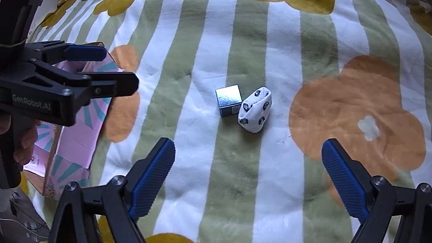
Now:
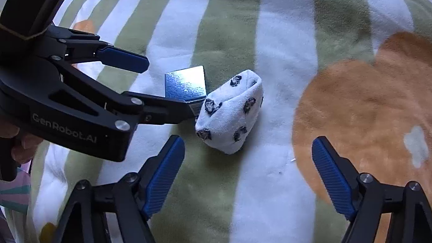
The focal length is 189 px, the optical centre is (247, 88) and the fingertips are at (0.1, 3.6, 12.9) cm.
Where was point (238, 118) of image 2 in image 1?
[261, 112]
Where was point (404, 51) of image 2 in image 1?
[362, 67]
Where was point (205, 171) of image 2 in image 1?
[241, 143]
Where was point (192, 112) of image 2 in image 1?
[233, 111]
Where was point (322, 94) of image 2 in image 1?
[305, 98]
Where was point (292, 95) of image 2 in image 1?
[287, 99]
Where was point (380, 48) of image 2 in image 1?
[344, 68]
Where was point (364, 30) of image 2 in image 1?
[333, 56]
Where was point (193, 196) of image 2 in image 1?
[235, 158]
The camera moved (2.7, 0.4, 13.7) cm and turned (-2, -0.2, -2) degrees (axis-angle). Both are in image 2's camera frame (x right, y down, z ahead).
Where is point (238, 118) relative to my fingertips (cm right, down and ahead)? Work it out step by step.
Same point in image 1: (261, 112)
Lens distortion: small
Corrected for the turn = (261, 112) rotated by (2, 0.2, 2) degrees = (261, 106)
Disparity in x = 261 - 238 = 23 px
Pixels from centre = 261 - 247 = 14 px
Depth = (focal length · move right - pixels from centre · move ahead) / disparity = (189 · 2.7 - 14 · 13.7) / 23 = (510.3 - 191.8) / 23 = 318.5 / 23 = 13.8 cm
Right of the camera = (x - centre x) · depth / focal length = (238 - 247) · 13.8 / 189 = -0.7 cm
Down from the camera = (y - centre y) · depth / focal length = (118 - 88) · 13.8 / 189 = 2.2 cm
Offset = (right, down, depth) - fingertips = (-0.7, 2.2, 13.8) - (0.1, 3.6, 12.9) = (-0.8, -1.4, 0.9) cm
Would the fingertips close on that exact spot? maybe
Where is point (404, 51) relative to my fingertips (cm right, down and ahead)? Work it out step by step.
Same point in image 1: (362, 67)
Lens distortion: too large to triangulate
Depth by eye ≈ 16.8 cm
Right of the camera ≈ 19.3 cm
Down from the camera ≈ -4.6 cm
Offset = (right, down, depth) - fingertips = (19.3, -4.6, 16.8) - (0.1, 3.6, 12.9) = (19.2, -8.2, 3.9) cm
Would the fingertips close on that exact spot? no
